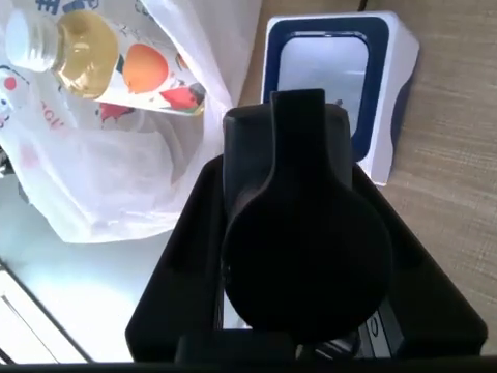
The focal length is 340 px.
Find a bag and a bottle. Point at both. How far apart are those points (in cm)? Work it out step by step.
Bag: pixel (109, 160), depth ≈ 38.2 cm
Bottle: pixel (118, 65), depth ≈ 25.9 cm
Offset across the image ≈ 8.7 cm
Depth offset = 38.2 − 25.9 = 12.3 cm
Distance = √(offset across the image² + depth offset²) = √(8.7² + 12.3²) = 15.1 cm
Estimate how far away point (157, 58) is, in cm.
28.2
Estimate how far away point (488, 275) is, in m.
0.220
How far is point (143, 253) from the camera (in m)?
1.619
